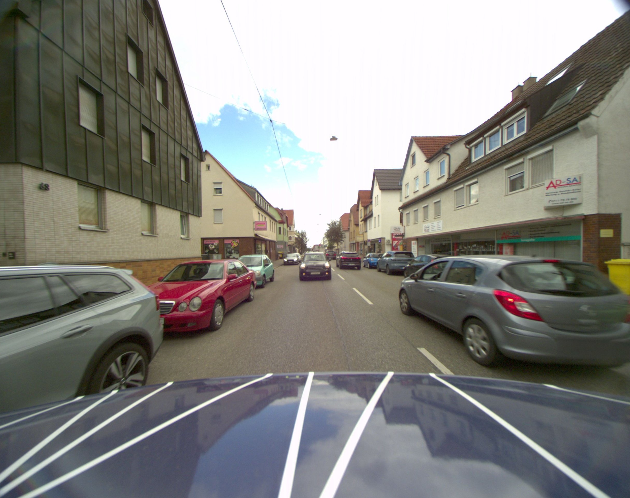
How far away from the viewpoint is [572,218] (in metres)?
8.49

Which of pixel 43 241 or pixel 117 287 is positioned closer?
pixel 117 287

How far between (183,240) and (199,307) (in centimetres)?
843

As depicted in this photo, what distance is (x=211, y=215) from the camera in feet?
80.9

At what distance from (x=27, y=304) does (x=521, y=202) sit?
1473 centimetres

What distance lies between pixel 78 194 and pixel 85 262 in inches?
75.8

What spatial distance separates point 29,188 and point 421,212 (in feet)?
72.5

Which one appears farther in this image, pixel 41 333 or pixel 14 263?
pixel 14 263

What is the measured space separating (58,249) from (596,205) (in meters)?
15.9

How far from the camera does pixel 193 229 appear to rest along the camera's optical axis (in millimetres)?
12409

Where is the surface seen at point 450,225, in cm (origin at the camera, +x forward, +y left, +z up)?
(1627, -927, 160)

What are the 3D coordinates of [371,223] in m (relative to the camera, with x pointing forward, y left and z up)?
(38.18, -9.16, 4.07)

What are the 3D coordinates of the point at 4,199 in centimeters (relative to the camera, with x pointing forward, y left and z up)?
(503, 674, 106)

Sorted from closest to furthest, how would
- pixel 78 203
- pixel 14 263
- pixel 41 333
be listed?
pixel 41 333 → pixel 14 263 → pixel 78 203

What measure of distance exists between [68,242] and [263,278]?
6171mm

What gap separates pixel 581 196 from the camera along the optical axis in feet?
27.2

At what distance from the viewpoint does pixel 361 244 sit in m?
48.0

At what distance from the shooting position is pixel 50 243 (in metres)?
5.67

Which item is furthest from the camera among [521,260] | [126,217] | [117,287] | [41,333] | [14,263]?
[521,260]

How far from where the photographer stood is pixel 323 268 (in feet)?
43.9

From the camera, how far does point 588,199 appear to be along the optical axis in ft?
26.6

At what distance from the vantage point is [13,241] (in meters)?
5.06

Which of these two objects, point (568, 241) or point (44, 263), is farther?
point (568, 241)
